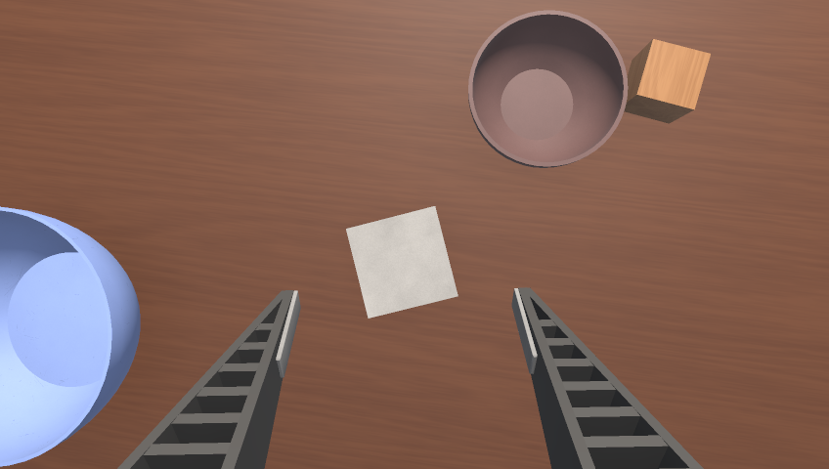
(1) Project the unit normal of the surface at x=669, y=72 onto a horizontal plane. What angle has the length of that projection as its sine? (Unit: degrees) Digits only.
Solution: 0
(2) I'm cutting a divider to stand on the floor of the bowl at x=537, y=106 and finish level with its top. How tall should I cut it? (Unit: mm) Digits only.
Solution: 36
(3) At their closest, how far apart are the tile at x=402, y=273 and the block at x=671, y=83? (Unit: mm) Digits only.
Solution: 140
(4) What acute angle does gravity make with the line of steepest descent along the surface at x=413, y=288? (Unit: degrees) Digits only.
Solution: 90
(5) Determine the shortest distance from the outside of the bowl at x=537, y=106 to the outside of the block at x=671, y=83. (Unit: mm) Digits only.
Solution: 7
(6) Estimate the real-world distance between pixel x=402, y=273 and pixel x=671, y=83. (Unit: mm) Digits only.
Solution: 206
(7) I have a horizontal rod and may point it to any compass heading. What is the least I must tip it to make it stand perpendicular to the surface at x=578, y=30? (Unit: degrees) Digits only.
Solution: 10
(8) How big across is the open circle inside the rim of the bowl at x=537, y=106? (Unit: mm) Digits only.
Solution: 91
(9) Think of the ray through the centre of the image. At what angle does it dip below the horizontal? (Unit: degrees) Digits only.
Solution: 86
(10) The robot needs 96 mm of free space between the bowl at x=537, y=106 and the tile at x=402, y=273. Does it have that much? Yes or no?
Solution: No.
